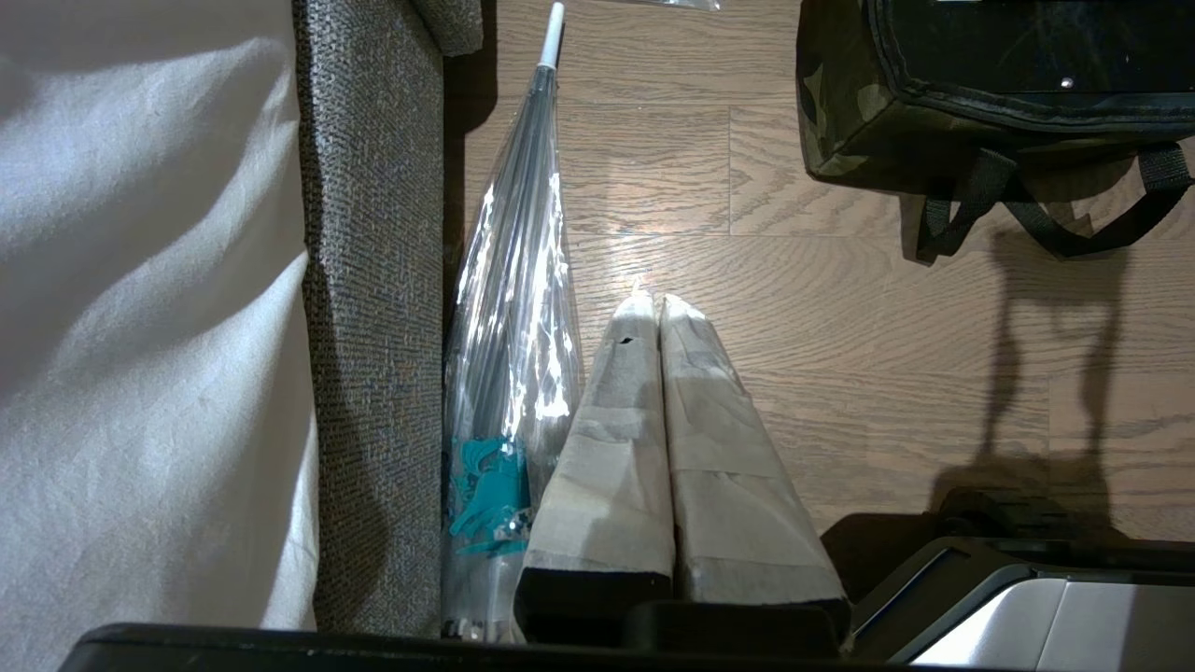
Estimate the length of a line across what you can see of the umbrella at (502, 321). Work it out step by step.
True span: about 11.0 cm
Edges: (453, 320), (575, 323)
Span in the image = sqrt((575 - 453)^2 + (323 - 320)^2) = 122 px
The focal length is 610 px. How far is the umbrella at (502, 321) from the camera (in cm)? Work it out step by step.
Distance from the camera = focal length * true span / span in the image = 610 * 11.0 / 122 = 55.0 cm
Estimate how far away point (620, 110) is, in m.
0.60
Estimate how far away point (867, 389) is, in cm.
58.7
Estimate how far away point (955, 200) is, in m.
0.59
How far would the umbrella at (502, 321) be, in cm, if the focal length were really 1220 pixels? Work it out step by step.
Distance from the camera = focal length * true span / span in the image = 1220 * 11.0 / 122 = 110.0 cm
